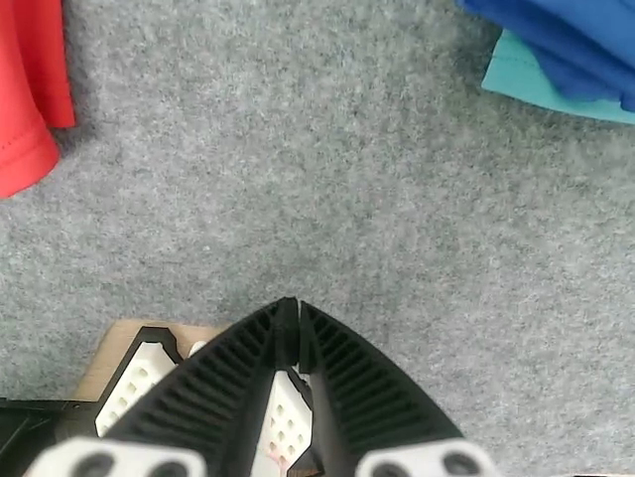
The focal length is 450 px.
Please report the distance between the lens and the red shirt at x=25, y=99. Don't use digits.
=> Sixteen centimetres
Which would the camera see as farther away: point x=43, y=75 or point x=272, y=362?
=> Point x=43, y=75
Say which is more distant from the camera: the blue shirt at x=566, y=40 or point x=255, y=353.
=> The blue shirt at x=566, y=40
Which one is farther, camera-wise: point x=438, y=373 or point x=571, y=206?
=> Point x=438, y=373
distance camera point x=84, y=391
Don't use digits.
=> Twenty-four centimetres
How far back from the lens is point x=93, y=407? Don't use digits.
=> Twenty-four centimetres
